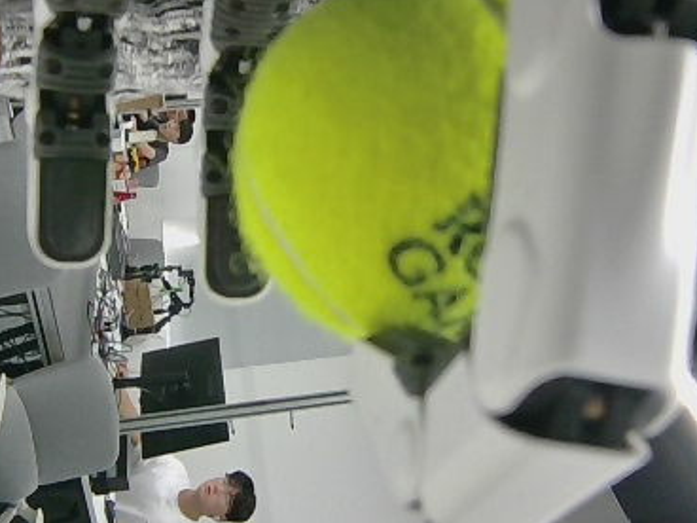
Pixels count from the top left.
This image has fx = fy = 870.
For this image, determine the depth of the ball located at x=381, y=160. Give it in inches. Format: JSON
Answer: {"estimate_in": 3.8}
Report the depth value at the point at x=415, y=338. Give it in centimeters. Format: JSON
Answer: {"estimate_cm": 9.8}
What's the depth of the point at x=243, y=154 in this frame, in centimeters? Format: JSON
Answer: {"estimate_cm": 10.2}
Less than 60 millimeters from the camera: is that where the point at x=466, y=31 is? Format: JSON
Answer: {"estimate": false}
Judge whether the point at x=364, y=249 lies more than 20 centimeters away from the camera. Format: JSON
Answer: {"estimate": false}
